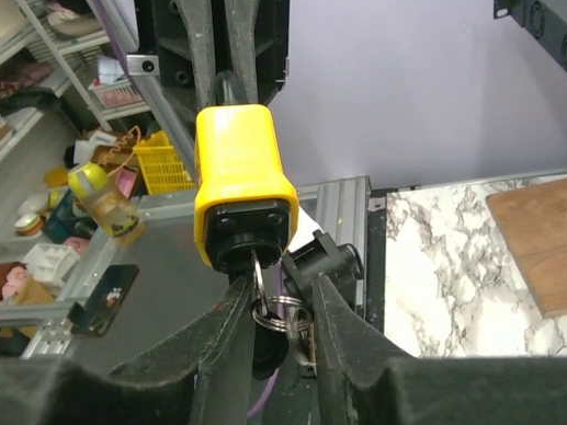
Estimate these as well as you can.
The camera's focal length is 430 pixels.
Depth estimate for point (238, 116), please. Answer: approximately 12.5cm
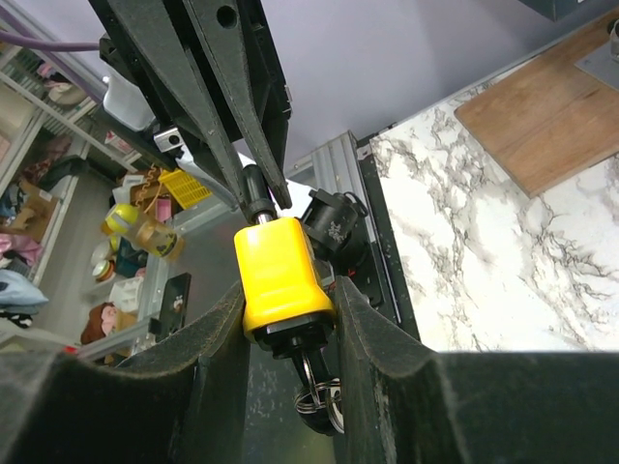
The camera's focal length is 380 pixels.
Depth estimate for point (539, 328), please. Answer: approximately 43.8cm
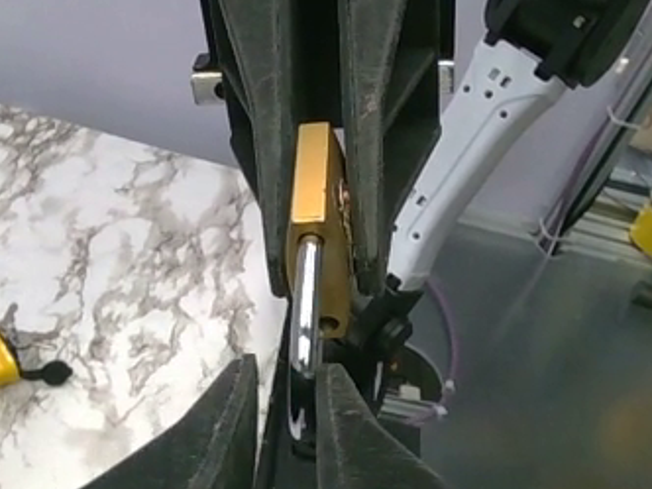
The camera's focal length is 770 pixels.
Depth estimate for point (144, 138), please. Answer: approximately 91.7cm
